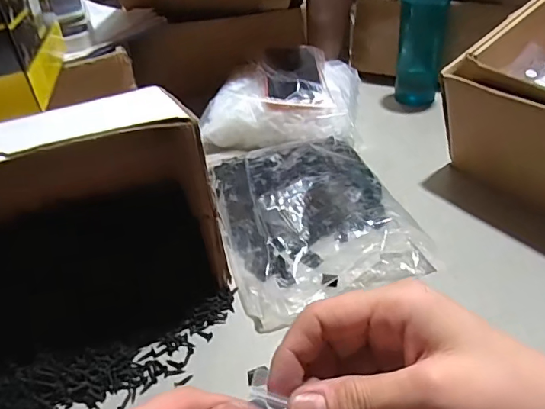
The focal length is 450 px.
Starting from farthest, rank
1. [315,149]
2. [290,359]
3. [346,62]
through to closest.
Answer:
[346,62], [315,149], [290,359]

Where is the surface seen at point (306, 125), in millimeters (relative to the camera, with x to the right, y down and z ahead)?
(44, -102, 583)

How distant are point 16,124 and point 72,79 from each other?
0.734ft

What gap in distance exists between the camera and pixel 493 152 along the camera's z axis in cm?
46.0

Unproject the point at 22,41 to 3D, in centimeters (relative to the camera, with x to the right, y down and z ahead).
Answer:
(-21.1, -13.7, 38.1)

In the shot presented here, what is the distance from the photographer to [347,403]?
0.20 meters

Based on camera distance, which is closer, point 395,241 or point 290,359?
point 290,359

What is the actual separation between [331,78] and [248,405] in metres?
0.52

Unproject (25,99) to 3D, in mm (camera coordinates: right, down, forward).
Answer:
(-211, -90, 386)

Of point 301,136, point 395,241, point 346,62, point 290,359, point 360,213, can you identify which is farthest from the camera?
point 346,62

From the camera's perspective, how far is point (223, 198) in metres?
0.48

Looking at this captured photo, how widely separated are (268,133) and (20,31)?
29.6cm

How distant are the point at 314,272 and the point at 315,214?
5.3 cm

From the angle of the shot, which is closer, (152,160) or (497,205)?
(152,160)

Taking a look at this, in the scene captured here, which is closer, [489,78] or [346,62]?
[489,78]

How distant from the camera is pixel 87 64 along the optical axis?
57.3cm

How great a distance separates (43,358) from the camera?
32.6cm

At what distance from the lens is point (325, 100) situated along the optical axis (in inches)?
23.16

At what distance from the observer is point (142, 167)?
393 millimetres

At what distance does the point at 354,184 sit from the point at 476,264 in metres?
0.13

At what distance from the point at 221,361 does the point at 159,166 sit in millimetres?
173

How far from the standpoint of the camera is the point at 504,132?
44.4 cm

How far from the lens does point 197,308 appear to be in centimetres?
37.3
